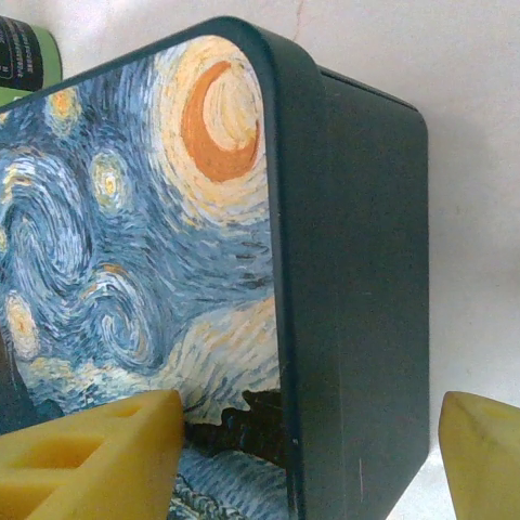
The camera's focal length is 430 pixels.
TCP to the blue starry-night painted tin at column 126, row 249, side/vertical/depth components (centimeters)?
Left: 4.3 cm, up: 3.1 cm and forward: 1.8 cm.
